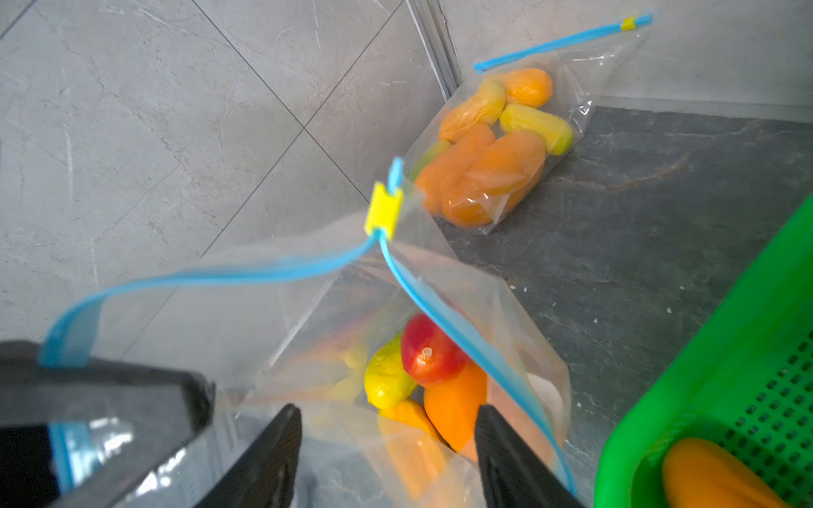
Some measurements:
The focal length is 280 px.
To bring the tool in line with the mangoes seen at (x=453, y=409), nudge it right.
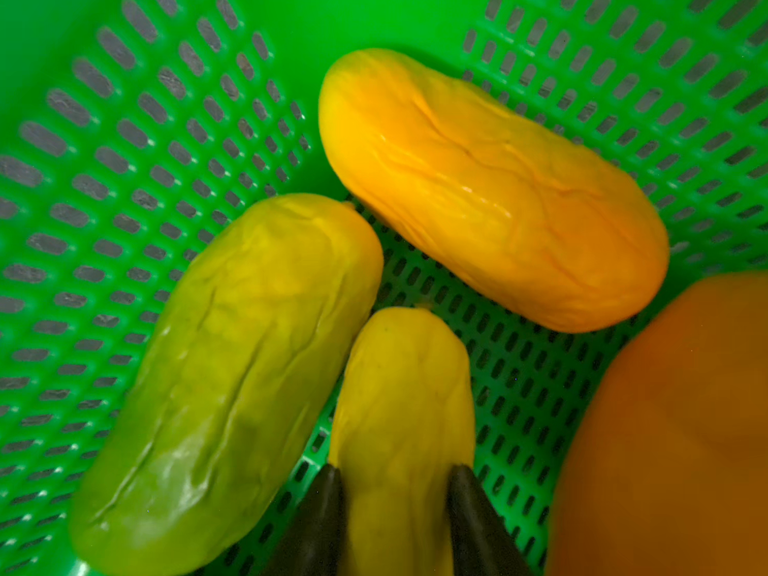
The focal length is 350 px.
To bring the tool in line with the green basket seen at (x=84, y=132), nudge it left.
